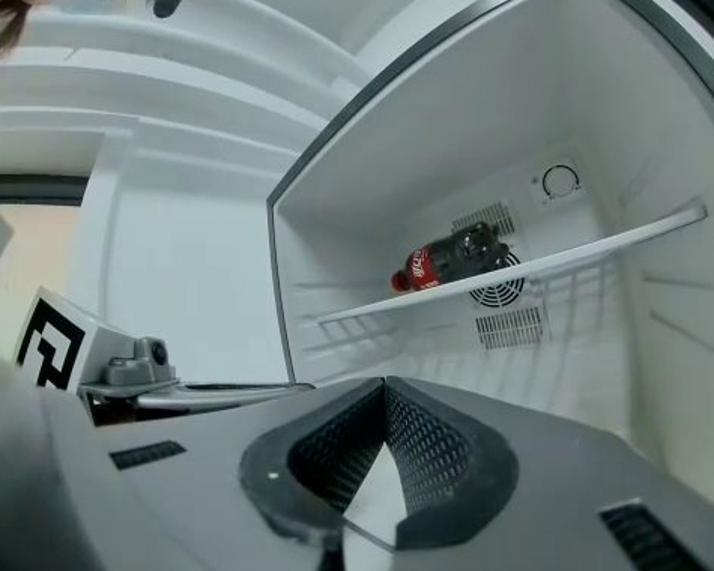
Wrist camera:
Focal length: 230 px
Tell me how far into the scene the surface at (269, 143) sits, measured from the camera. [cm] about 102.9 cm
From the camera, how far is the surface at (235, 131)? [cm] about 90.2 cm
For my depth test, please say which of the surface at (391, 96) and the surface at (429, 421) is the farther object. the surface at (391, 96)
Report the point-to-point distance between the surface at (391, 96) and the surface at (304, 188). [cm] about 14.7 cm
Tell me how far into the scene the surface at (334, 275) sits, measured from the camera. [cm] about 32.5 cm
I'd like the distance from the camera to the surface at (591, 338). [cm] about 18.5 cm
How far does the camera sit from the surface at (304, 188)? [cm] about 25.5 cm
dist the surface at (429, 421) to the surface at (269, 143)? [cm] about 132.7 cm
